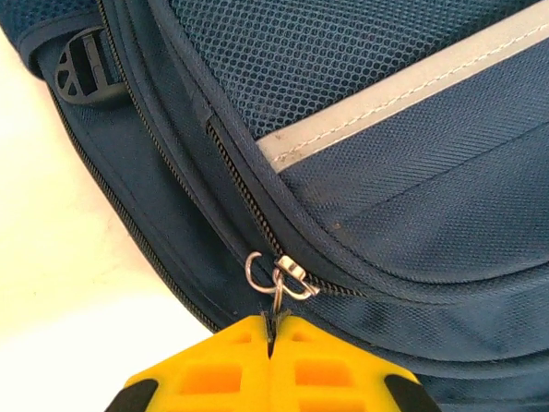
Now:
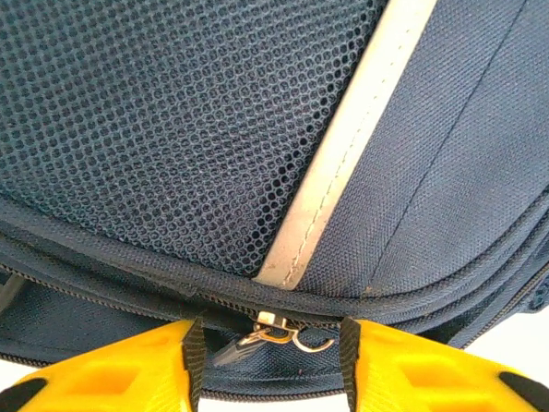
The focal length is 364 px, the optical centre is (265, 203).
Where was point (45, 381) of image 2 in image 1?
on the gripper
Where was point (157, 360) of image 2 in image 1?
on the gripper
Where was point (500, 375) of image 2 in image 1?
on the gripper
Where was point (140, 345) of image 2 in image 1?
on the gripper
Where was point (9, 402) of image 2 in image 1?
on the gripper
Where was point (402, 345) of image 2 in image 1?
on the gripper
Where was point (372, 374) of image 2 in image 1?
on the gripper
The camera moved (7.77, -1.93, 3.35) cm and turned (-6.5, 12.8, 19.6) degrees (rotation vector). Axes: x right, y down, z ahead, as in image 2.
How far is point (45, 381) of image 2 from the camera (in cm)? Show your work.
Same point in image 1: it moves with the camera, so can't triangulate
Estimated depth ≈ 6.4 cm
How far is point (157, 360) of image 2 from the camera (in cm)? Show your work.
Same point in image 1: it moves with the camera, so can't triangulate
Estimated depth ≈ 7.0 cm
